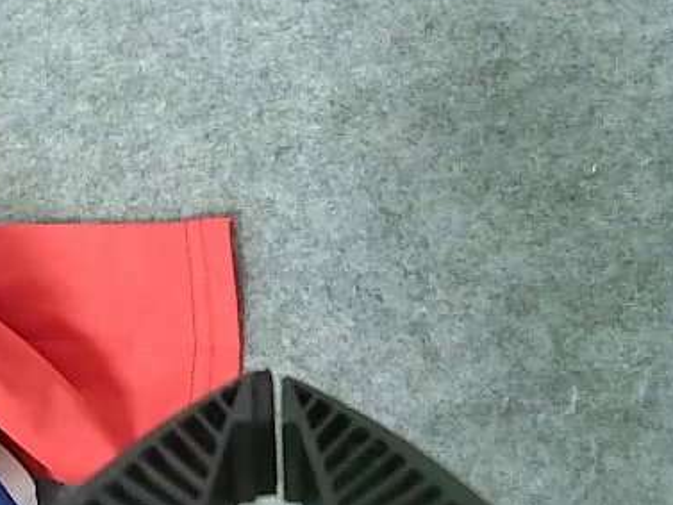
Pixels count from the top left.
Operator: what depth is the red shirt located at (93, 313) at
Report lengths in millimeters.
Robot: It's roughly 318 millimeters from the lens.
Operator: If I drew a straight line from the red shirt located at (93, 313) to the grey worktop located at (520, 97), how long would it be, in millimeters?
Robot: Around 189 millimeters, point to point.
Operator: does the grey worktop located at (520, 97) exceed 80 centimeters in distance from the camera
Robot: no
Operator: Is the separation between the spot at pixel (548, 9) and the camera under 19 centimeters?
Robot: no
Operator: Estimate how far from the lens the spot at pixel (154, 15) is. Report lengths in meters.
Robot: It's 0.345 meters away.
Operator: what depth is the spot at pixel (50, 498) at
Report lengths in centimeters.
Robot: Roughly 31.0 centimeters.
